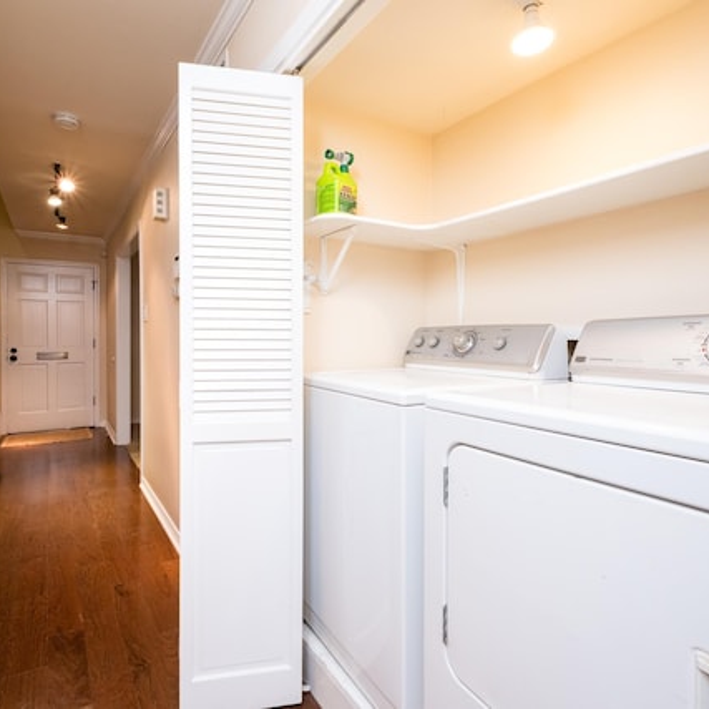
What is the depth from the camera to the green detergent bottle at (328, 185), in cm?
170.0
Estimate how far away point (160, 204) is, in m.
2.89
